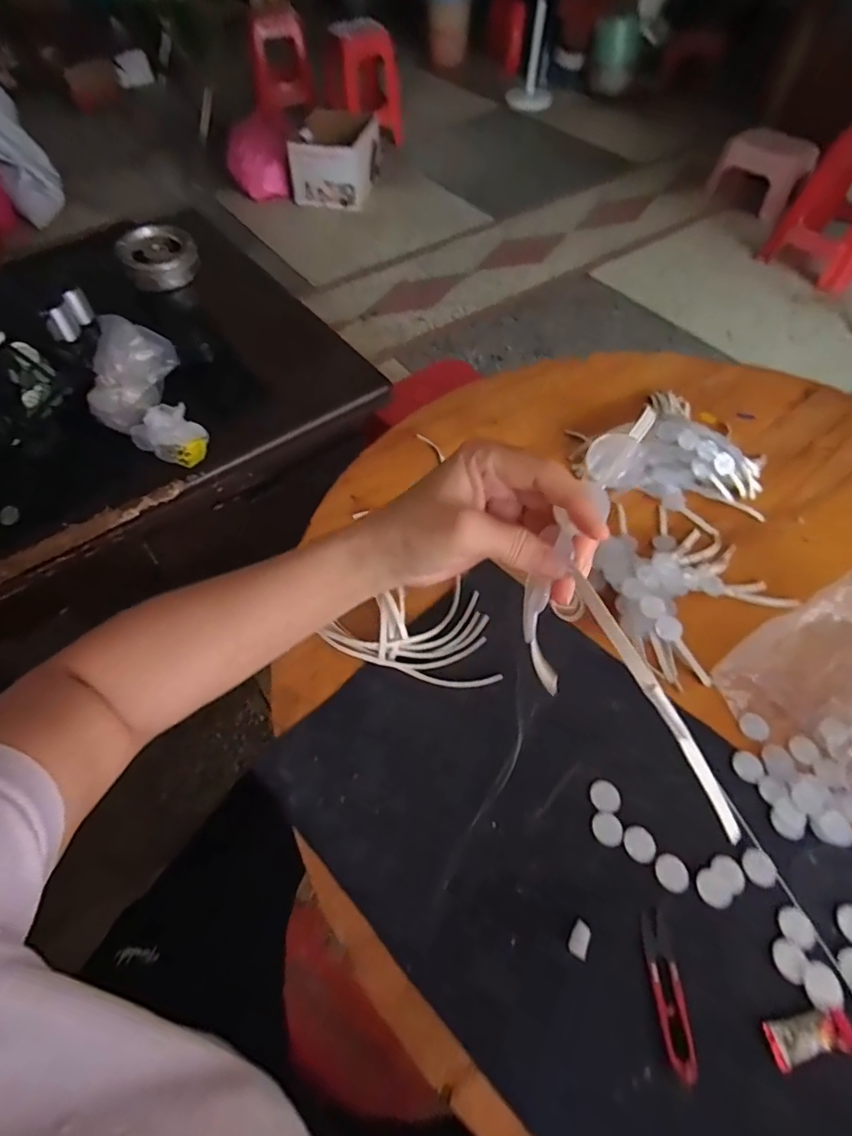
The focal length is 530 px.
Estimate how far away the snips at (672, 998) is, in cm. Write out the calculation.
Opposite edges: (650, 913), (688, 1088)
Actual size ≈ 13.7 cm
Size in pixels = √((688 - 650)² + (1088 - 913)²) = 179 px
Distance = focal length · actual size / size in pixels = 530 · 13.7 / 179 = 40.6 cm
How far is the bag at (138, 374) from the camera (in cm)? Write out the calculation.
Opposite edges: (147, 328), (104, 425)
Actual size ≈ 13.9 cm
Size in pixels = √((147 - 104)² + (425 - 328)²) = 106 px
Distance = focal length · actual size / size in pixels = 530 · 13.9 / 106 = 69.5 cm
